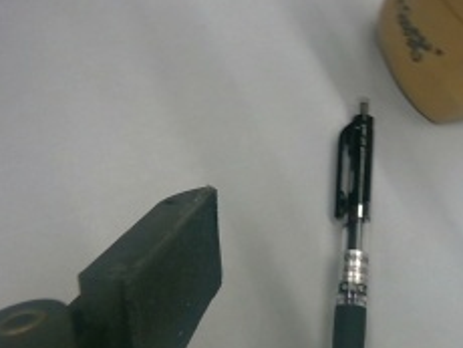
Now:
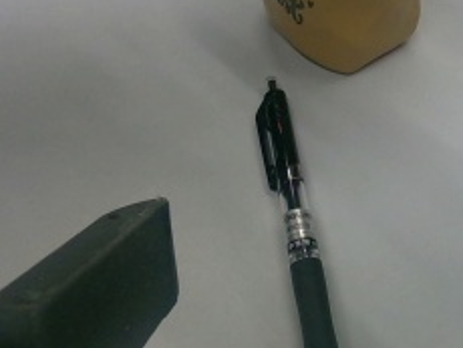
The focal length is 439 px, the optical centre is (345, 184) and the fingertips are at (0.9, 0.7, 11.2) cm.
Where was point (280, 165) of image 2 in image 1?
[353, 198]
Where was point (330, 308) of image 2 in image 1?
out of view
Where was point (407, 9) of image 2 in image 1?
out of view
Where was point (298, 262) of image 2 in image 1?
[346, 306]
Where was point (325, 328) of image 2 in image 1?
out of view
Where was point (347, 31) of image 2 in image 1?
[456, 88]
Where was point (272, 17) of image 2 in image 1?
[384, 37]
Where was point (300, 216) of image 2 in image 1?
[360, 259]
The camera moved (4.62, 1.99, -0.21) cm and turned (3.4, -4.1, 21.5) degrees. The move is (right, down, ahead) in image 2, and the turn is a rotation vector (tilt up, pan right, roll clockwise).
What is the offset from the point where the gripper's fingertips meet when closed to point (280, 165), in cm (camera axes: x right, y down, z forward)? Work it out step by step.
In image 1: (353, 198)
Lens distortion: small
Corrected for the turn = (353, 198) rotated by (-3.4, 4.1, -21.5) degrees = (393, 214)
Disparity in x = 393 - 280 = 113 px
Pixels from centre = 393 - 345 = 48 px
Depth = (focal length × move right - pixels from centre × move ahead) / disparity = (439 × 4.62 - 48 × (-0.21)) / 113 = (2028.18 - (-10.08)) / 113 = 2038.26 / 113 = 18.0 cm
Right of the camera = (x - centre x) × depth / focal length = (280 - 345) × 18.0 / 439 = -2.7 cm
Down from the camera = (y - centre y) × depth / focal length = (165 - 184) × 18.0 / 439 = -0.8 cm
From the fingertips = (right, down, depth) - fingertips = (-2.7, -0.8, 18.0) - (0.9, 0.7, 11.2) = (-3.6, -1.5, 6.8) cm
Between the fingers? no
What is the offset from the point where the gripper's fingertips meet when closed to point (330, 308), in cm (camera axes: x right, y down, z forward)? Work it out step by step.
In image 1: out of view, so can't triangulate
Depth by eye ≈ 15.6 cm
Right of the camera = (x - centre x) × depth / focal length = (330 - 345) × 15.6 / 439 = -0.5 cm
Down from the camera = (y - centre y) × depth / focal length = (308 - 184) × 15.6 / 439 = 4.4 cm
From the fingertips = (right, down, depth) - fingertips = (-0.5, 4.4, 15.6) - (0.9, 0.7, 11.2) = (-1.4, 3.7, 4.4) cm
Between the fingers? no
